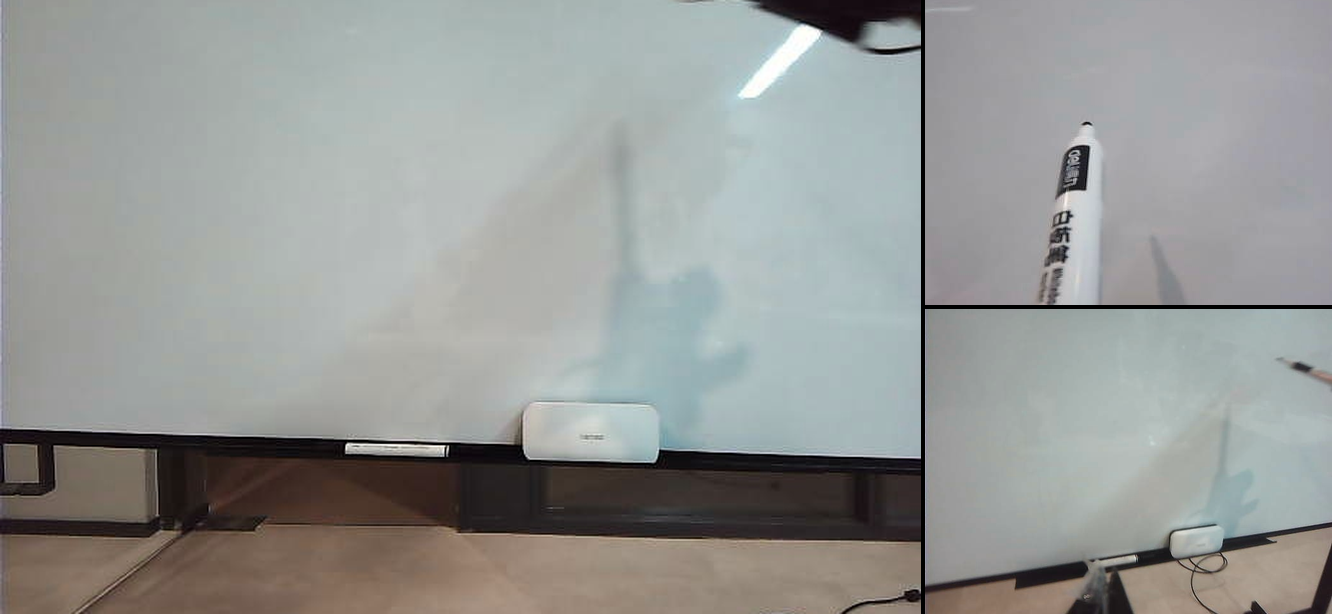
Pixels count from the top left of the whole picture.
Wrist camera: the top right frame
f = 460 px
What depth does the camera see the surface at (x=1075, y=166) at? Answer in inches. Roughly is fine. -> ~6 inches
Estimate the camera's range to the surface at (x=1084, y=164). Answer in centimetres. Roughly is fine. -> ~15 centimetres
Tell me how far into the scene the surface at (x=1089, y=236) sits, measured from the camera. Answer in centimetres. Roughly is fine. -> ~12 centimetres
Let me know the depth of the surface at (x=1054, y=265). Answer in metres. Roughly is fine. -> ~0.11 metres
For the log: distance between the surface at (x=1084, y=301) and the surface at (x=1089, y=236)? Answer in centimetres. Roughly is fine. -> ~2 centimetres
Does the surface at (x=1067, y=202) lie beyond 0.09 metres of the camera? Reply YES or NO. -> YES
